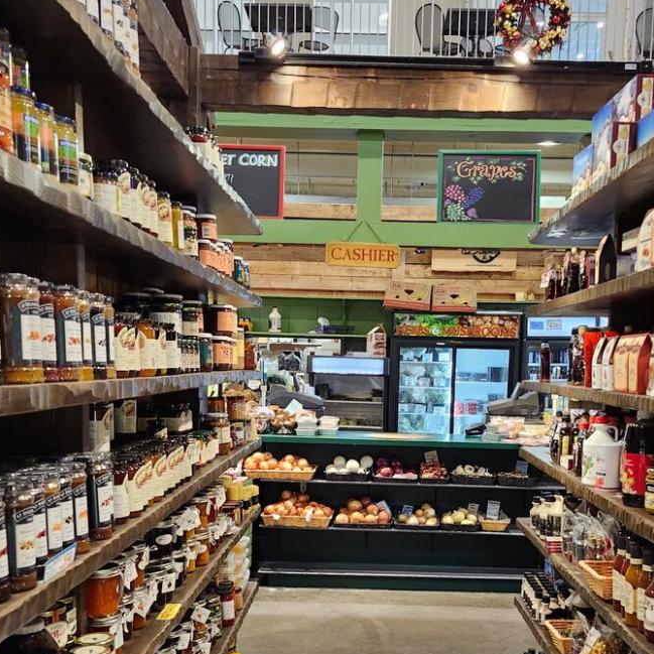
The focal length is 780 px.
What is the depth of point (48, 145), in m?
1.600
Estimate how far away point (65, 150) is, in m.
1.697
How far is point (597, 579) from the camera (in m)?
2.984
